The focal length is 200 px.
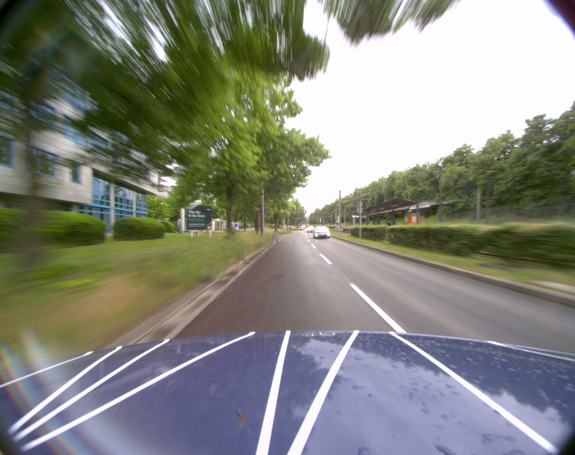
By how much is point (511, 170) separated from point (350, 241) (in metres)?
34.7

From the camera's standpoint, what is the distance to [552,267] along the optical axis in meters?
5.61

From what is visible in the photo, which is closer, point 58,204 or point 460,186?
point 58,204

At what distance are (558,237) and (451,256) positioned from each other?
3448 millimetres

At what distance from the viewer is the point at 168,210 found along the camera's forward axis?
47414 millimetres

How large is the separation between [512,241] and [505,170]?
42574 mm

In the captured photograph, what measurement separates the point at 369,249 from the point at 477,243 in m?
5.28

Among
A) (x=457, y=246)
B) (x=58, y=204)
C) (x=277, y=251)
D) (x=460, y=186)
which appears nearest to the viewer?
(x=457, y=246)

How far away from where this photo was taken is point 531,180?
96.0ft

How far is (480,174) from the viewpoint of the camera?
38.3 metres

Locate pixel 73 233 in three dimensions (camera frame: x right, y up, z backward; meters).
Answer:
(-12.01, -0.23, -11.26)

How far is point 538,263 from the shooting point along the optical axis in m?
6.03

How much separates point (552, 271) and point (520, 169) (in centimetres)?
3763

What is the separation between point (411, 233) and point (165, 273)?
40.4 ft

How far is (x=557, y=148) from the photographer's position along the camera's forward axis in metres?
27.8

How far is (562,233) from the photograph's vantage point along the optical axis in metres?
5.33

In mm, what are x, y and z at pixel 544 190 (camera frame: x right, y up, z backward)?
(35812, 5534, -28260)

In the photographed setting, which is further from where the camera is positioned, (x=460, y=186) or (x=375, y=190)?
(x=375, y=190)

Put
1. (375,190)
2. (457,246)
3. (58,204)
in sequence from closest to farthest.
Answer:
(457,246) → (58,204) → (375,190)

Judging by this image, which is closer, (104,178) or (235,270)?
(104,178)

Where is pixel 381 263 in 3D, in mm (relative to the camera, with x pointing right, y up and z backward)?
(3805, -1373, -8313)

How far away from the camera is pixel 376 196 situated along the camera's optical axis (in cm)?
7818

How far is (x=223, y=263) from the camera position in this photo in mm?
6577
